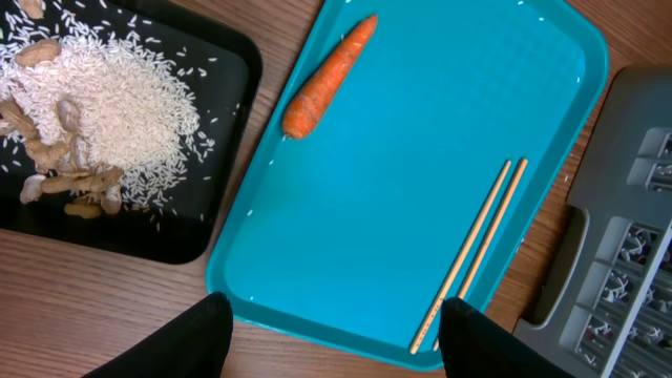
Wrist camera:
is pixel [383, 55] behind pixel [393, 309] depth-wise
Write 1 for yes and 0 for no. Answer: 0
is pixel [386, 95] behind pixel [568, 259] depth-wise
Write 1 for yes and 0 for no. Answer: 0
is pixel [126, 87] behind pixel [331, 267] depth-wise
Write 1 for yes and 0 for no. Answer: 0
From where this photo was taken, how far away is pixel [369, 200]? A rough figure will do. Say it as you would aloud. Answer: three hundred forty-two millimetres
